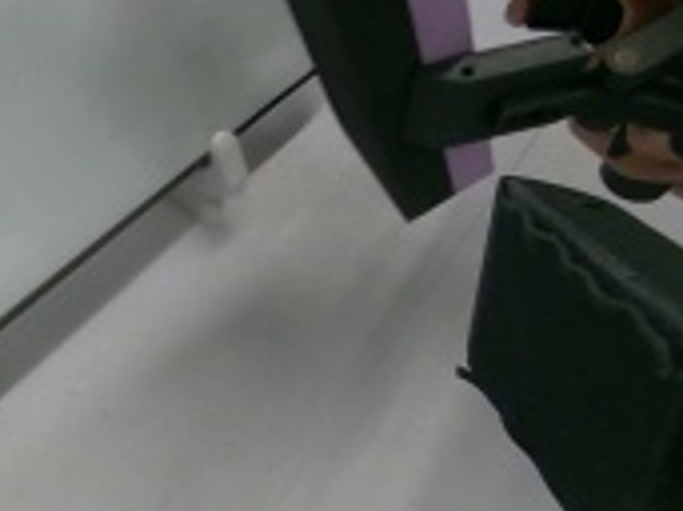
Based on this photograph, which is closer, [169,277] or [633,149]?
[633,149]

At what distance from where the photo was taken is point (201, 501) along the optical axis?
241 mm

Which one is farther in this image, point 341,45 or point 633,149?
point 633,149

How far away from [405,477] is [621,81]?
13.4 cm

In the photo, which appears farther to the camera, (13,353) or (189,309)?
(189,309)

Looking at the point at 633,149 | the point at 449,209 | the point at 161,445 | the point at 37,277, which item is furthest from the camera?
the point at 449,209

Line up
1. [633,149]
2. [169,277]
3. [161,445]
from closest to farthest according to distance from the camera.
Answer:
[161,445] → [633,149] → [169,277]

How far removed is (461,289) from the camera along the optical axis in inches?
14.09

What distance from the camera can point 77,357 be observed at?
9.90 inches

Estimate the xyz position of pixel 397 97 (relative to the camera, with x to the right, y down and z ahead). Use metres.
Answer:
(0.012, -0.037, 0.214)

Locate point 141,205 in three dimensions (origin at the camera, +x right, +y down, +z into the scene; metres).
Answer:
(-0.062, -0.016, 0.265)

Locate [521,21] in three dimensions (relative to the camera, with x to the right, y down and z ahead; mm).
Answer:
(53, -71, 288)

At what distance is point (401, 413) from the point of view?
30.0 cm

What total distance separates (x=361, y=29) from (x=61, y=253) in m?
0.101

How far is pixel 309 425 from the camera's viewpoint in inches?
10.94

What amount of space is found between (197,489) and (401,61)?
0.128 metres

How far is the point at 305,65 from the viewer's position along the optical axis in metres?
0.350

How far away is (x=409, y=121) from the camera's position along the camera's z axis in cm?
21.8

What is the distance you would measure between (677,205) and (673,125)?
10.18 inches

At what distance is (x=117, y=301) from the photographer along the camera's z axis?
10.71 inches

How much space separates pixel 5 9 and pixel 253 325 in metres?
0.131

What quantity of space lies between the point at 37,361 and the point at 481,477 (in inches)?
5.93

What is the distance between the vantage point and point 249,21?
311 mm
